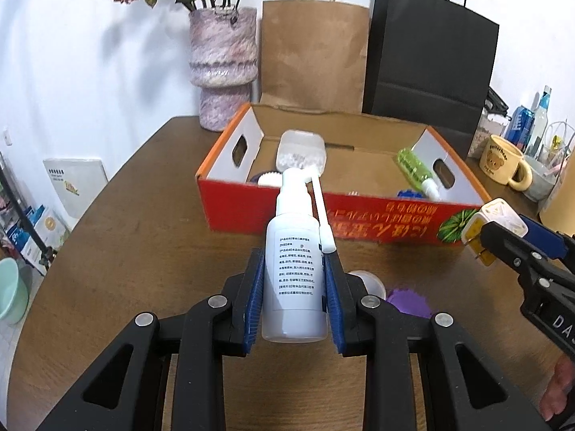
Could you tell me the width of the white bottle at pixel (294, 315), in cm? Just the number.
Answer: 2.5
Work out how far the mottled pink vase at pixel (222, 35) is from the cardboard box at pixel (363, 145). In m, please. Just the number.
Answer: 0.308
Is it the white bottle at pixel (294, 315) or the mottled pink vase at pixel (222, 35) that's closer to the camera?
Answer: white bottle
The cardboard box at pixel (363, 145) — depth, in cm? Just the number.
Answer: 42.5
